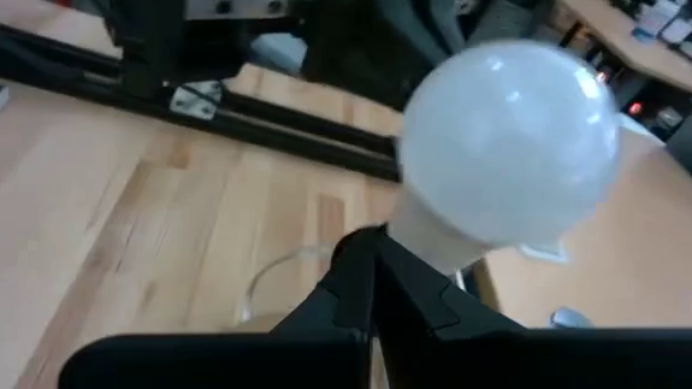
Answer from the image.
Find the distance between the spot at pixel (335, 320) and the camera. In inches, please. Roughly 2.4 in.
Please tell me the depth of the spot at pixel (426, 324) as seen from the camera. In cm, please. Roughly 6.3 cm.
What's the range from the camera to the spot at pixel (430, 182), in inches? Looks like 4.4 in.
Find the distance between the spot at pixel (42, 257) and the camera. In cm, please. I'd estimate 30.8 cm.
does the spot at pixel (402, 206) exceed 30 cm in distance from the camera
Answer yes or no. No.
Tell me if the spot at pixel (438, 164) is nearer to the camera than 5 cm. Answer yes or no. No.
